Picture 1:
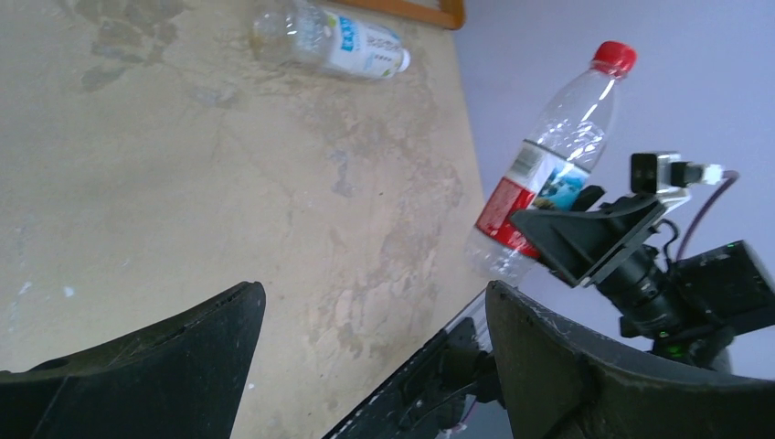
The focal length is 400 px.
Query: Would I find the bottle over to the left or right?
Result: Right
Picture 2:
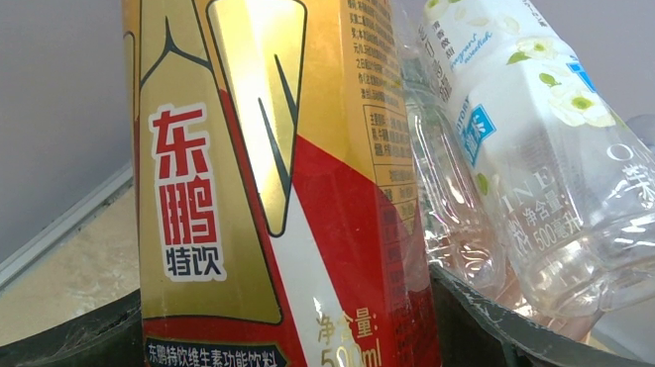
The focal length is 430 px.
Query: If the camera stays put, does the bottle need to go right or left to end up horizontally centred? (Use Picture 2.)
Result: Left
